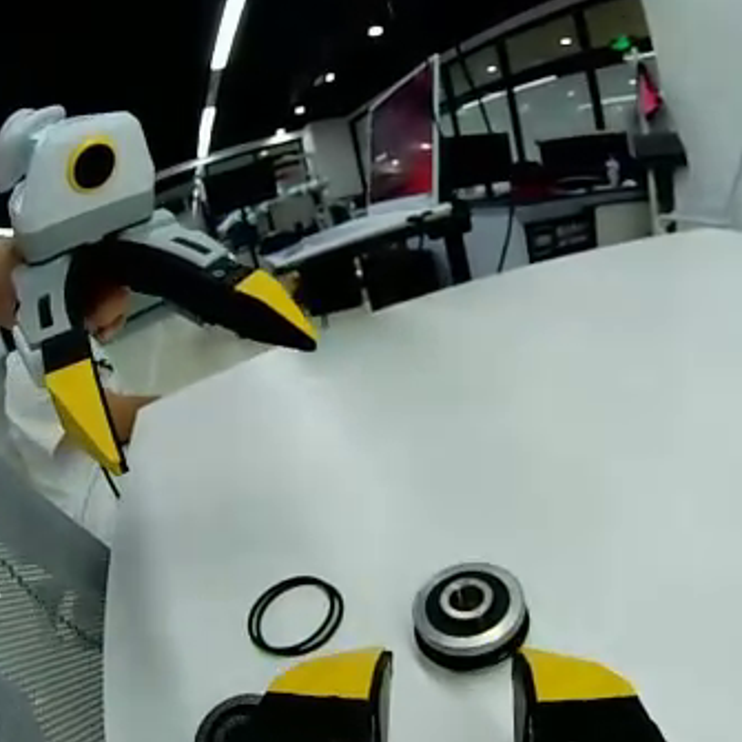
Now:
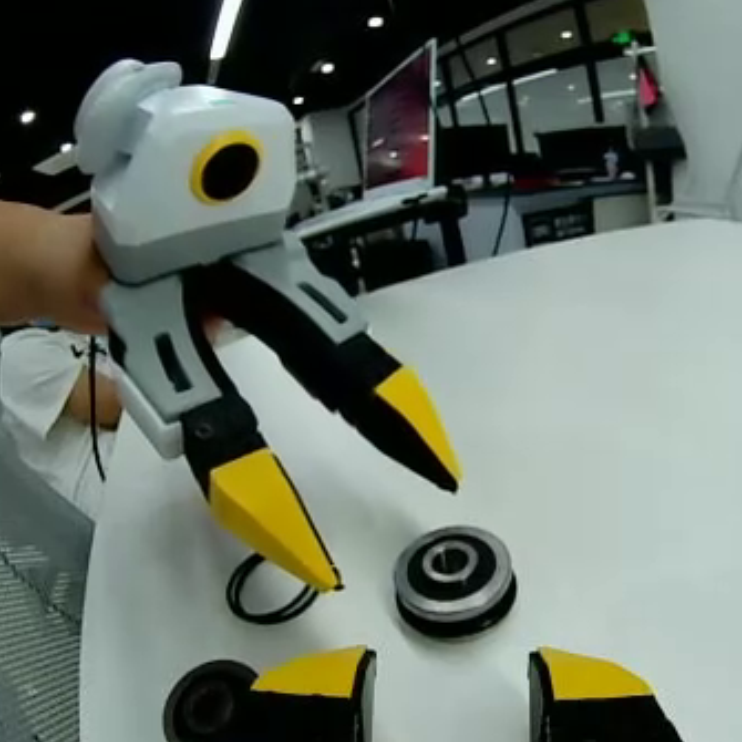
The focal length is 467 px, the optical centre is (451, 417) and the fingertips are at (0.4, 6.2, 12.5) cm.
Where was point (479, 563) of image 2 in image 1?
[494, 600]
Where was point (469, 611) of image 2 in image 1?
[485, 646]
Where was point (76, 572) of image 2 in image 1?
[84, 590]
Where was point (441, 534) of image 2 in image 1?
[457, 571]
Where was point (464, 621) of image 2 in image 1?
[480, 655]
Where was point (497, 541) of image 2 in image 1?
[510, 577]
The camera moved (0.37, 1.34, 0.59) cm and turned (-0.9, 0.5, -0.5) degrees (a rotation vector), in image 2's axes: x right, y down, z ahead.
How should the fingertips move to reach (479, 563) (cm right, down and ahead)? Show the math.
In image 1: (494, 600)
Lens distortion: too large to triangulate
Depth ≈ 15.4 cm
Right of the camera ≈ 1.0 cm
Down from the camera ≈ 5.0 cm
Offset = (right, down, depth) - fingertips = (1.0, 5.0, 15.4) - (0.4, 6.2, 12.5) = (0.6, -1.2, 2.9) cm
Is that point where the fingertips would close? no
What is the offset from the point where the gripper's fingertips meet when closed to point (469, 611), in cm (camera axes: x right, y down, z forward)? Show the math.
In image 1: (485, 646)
Lens distortion: too large to triangulate
Depth ≈ 14.0 cm
Right of the camera ≈ 0.6 cm
Down from the camera ≈ 6.2 cm
Offset = (right, down, depth) - fingertips = (0.6, 6.2, 14.0) - (0.4, 6.2, 12.5) = (0.2, 0.0, 1.5) cm
Is that point where the fingertips would close? maybe
